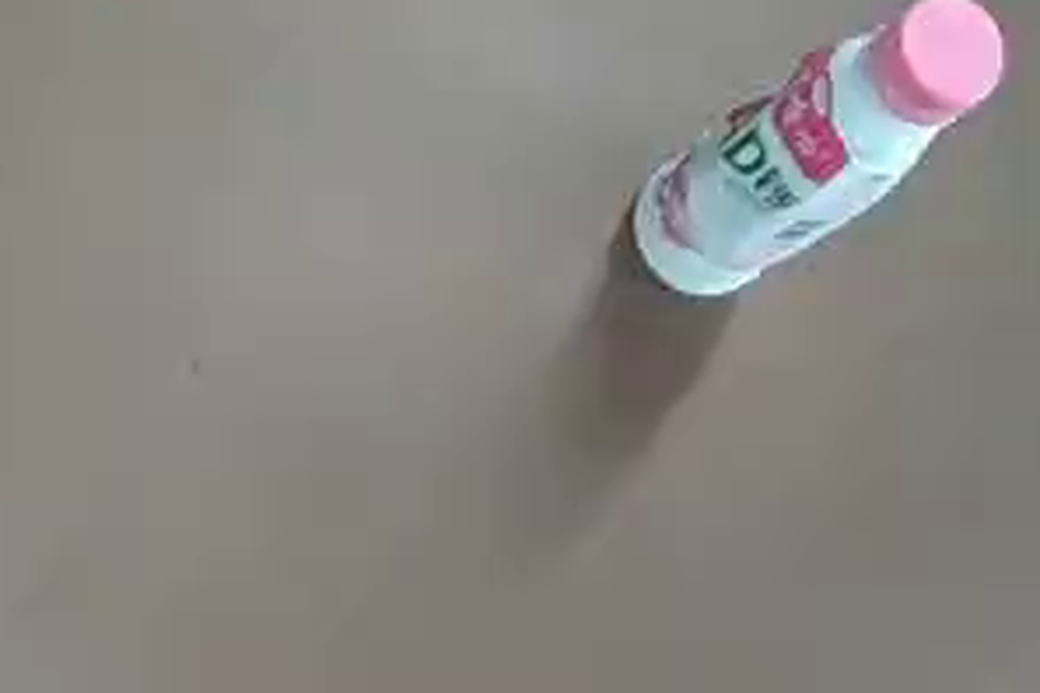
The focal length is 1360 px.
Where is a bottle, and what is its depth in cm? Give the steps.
Location: (772, 183)
Endpoints: (777, 90), (869, 209)
Span in pixels = sqrt((869 - 777)**2 + (209 - 90)**2) = 150 px
Real span ~ 5.8 cm
Depth = focal length * real span / span in pixels = 1360 * 5.8 / 150 = 52.6 cm
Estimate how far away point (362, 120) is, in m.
0.616
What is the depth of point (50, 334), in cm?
57.5
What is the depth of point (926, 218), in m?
0.671
